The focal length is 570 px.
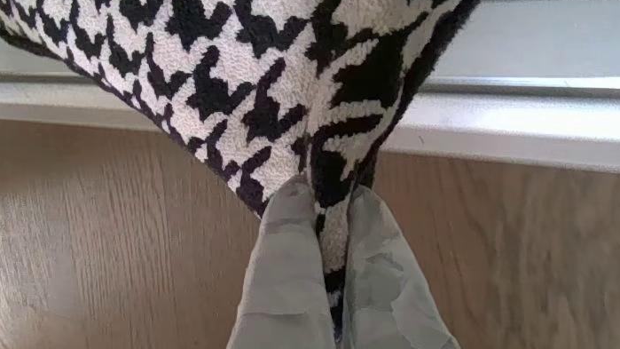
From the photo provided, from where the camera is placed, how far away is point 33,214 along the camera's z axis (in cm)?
53.9

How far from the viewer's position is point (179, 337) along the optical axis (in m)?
0.484

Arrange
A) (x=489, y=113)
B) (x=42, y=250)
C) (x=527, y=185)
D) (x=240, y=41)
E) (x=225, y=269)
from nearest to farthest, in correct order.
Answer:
(x=240, y=41)
(x=489, y=113)
(x=527, y=185)
(x=225, y=269)
(x=42, y=250)

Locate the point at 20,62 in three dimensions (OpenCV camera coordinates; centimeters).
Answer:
(-20.5, -7.9, 39.9)

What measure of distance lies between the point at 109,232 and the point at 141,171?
2.97 inches

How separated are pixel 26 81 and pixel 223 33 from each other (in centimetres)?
30.7

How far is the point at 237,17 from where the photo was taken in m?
0.150

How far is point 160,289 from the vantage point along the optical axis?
0.482m

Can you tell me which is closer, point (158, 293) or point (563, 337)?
point (563, 337)

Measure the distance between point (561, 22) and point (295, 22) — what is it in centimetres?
15.2

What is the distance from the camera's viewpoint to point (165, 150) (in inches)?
17.48

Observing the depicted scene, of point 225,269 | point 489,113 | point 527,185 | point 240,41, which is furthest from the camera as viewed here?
point 225,269

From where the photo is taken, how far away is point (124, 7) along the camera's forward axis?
0.173 metres

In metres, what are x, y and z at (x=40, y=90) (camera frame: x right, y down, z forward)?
(-0.191, -0.060, 0.399)

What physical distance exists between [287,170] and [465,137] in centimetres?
14.8

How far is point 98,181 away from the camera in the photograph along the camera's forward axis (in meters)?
0.486

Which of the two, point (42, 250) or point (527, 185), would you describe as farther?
point (42, 250)

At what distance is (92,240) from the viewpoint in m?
0.507

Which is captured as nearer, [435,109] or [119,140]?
[435,109]

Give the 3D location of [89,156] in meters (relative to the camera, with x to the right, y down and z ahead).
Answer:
(-0.191, -0.015, 0.484)

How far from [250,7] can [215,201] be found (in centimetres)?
29.9

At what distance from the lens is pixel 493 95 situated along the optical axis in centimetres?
26.5

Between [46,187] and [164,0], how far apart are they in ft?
1.368
